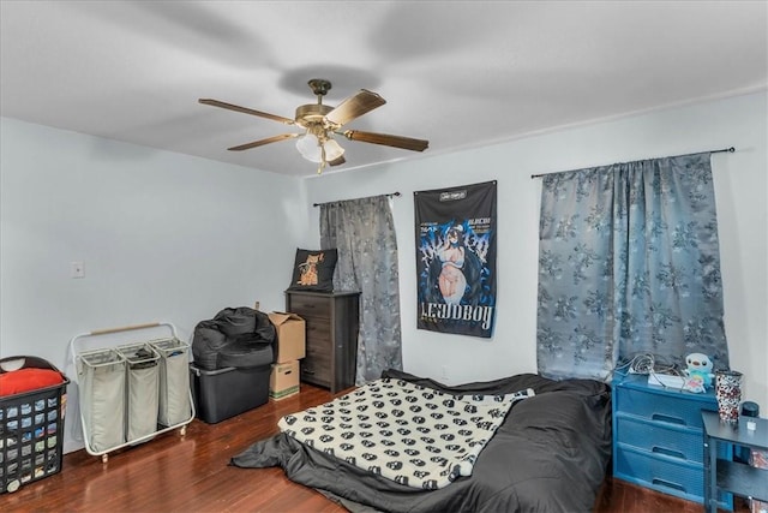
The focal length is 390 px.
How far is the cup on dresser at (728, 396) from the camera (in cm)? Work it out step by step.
Edges: (730, 370), (728, 423)
Real size ≈ 27.7 cm
Size in the image = √((730 − 728)² + (423 − 370)²) = 53 px
Depth = focal length × real size ÷ size in the image = 390 × 27.7 ÷ 53 = 203.8 cm
